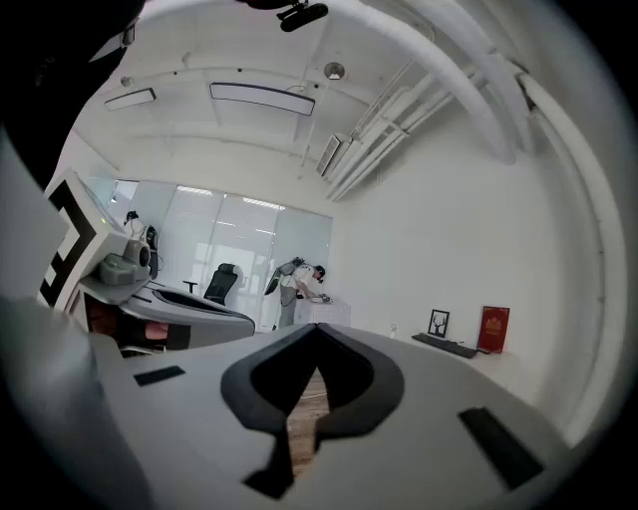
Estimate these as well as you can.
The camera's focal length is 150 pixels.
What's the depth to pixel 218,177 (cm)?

approx. 240.8 cm

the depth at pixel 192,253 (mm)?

approx. 2171 mm

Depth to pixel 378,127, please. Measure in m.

approx. 1.309 m

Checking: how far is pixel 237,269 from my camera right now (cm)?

approx. 237.8 cm

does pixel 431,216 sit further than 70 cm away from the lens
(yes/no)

yes

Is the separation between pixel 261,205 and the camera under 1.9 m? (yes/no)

no

